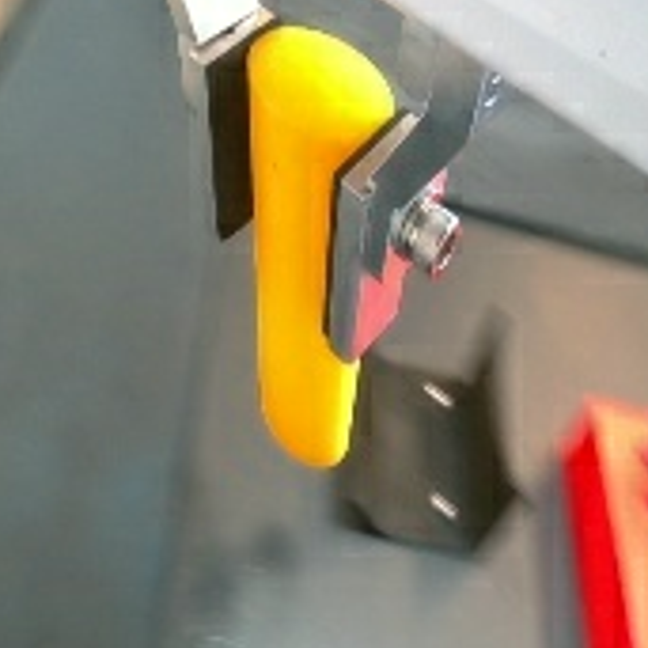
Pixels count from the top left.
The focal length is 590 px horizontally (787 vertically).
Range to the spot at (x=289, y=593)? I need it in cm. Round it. 39 centimeters
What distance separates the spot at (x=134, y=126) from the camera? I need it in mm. 461 millimeters
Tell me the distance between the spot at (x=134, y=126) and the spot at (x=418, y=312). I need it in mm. 271 millimeters
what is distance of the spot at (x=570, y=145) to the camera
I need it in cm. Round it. 63 centimeters
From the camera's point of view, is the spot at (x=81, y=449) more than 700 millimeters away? nope
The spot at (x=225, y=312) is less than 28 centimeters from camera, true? nope
